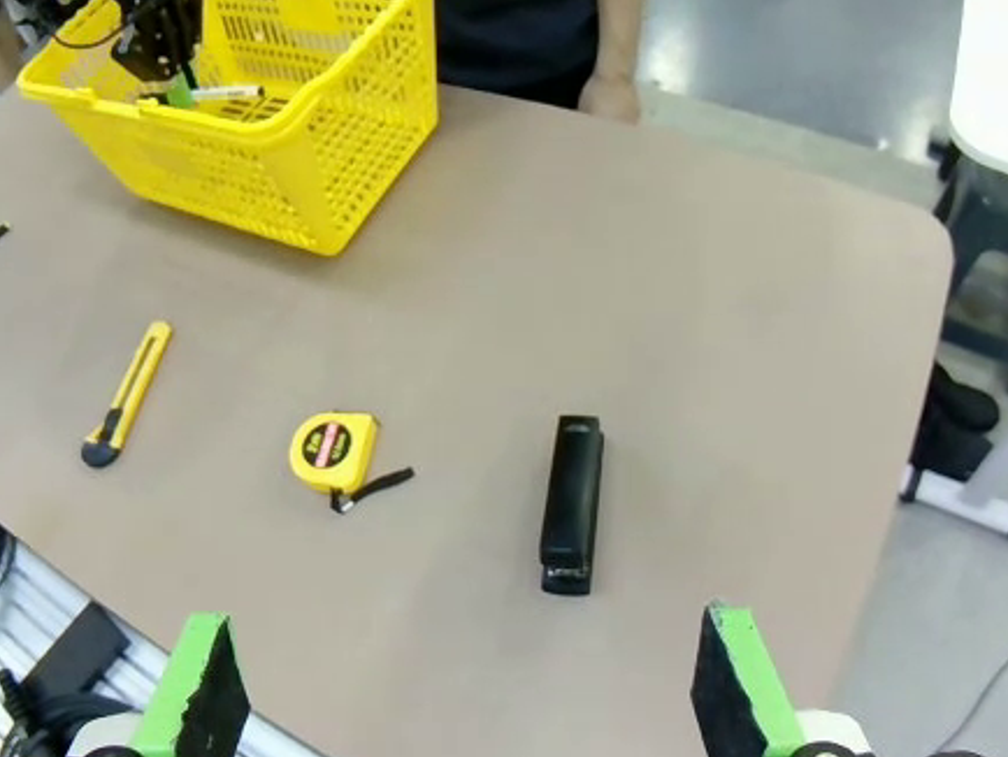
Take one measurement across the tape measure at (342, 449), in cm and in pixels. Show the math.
Actual size ≈ 6.8 cm
Edges: (325, 414), (365, 495)
Size in the image = √((365 - 325)² + (495 - 414)²) = 90 px
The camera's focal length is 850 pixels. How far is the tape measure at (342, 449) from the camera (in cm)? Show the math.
Depth = focal length × actual size / size in the image = 850 × 6.8 / 90 = 64.2 cm
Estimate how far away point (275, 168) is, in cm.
60.8
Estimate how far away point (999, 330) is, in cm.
154.4
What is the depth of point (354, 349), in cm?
68.1
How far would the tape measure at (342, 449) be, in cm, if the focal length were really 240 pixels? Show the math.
Depth = focal length × actual size / size in the image = 240 × 6.8 / 90 = 18.1 cm
